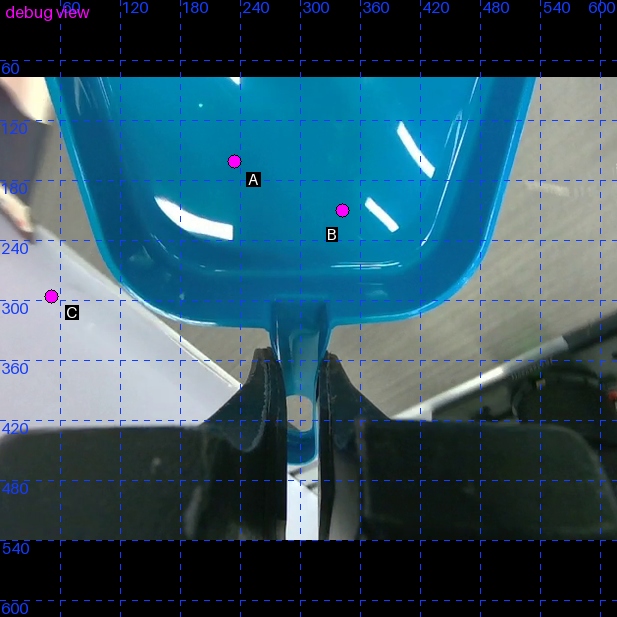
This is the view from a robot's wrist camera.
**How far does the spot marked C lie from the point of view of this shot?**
0.392 meters from the camera.

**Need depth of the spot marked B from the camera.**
About 0.129 meters from the camera.

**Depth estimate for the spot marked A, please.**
That's 0.120 meters.

